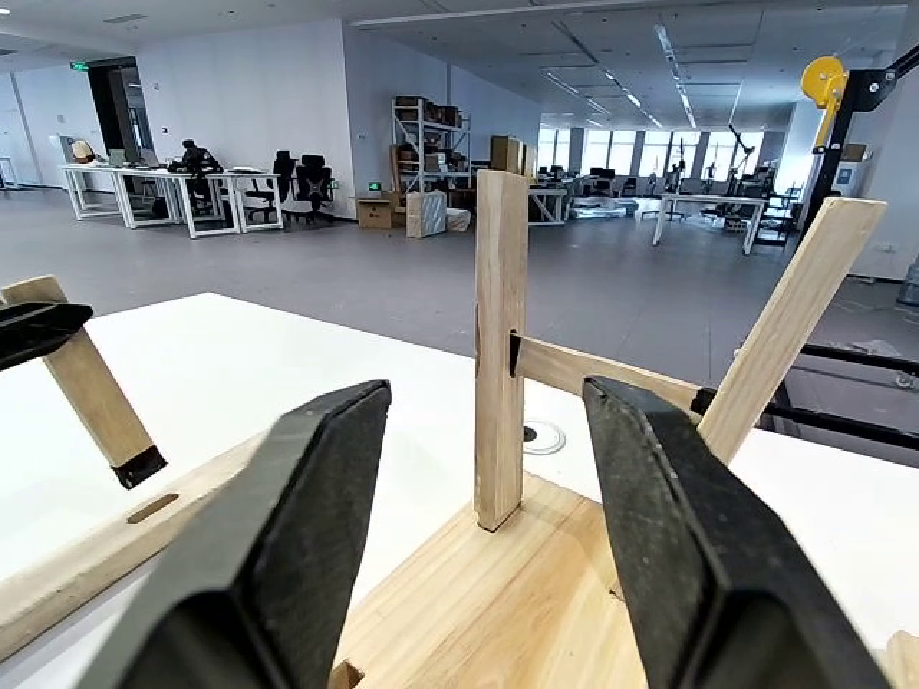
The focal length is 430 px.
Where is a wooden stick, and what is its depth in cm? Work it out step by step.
Position in the image: (503, 230)
Edge pixels: (496, 529), (503, 173)
Size in pixels = sqrt((503 - 496)^2 + (529 - 173)^2) = 356 px
True size: about 21.5 cm
Depth = focal length * true size / size in pixels = 430 * 21.5 / 356 = 26.0 cm
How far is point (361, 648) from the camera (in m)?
0.211
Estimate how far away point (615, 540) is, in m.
0.082
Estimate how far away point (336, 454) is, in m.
0.073
